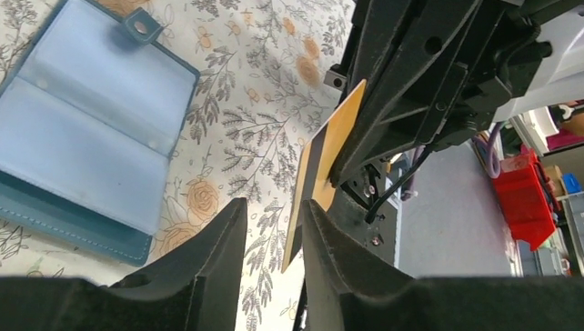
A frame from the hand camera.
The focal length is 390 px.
[INFO] nearer to lens (pixel (63,32) / pixel (21,241)): pixel (21,241)
[INFO] distance camera to pixel (427,86): 21.5 cm
[INFO] camera-to-pixel (155,120) distance: 25.2 cm
[INFO] farther from viewpoint pixel (510,246) vs pixel (221,273): pixel (510,246)
[INFO] pixel (205,54) depth value: 32.4 cm
